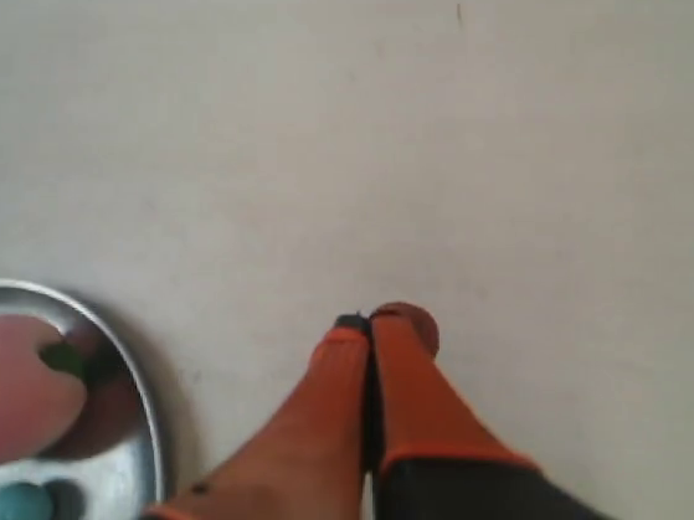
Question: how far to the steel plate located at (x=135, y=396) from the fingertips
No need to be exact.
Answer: Roughly 27 cm

